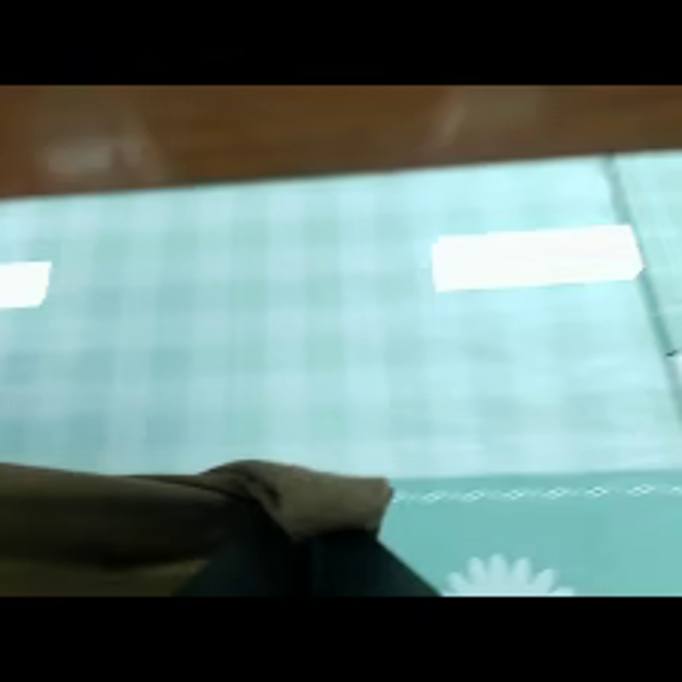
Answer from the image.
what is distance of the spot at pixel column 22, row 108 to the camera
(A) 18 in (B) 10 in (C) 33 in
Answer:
C
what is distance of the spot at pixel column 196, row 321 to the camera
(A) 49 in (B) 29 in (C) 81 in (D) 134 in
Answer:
B
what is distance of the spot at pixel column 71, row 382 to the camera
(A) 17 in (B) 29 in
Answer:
B
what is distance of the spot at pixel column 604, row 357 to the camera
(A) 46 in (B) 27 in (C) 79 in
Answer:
B
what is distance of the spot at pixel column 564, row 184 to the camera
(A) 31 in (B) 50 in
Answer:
A
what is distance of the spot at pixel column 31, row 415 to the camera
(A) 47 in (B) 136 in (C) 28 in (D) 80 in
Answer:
C
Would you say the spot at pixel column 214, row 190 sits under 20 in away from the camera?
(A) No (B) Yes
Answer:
A
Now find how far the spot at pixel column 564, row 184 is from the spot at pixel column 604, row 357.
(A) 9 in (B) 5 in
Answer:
A
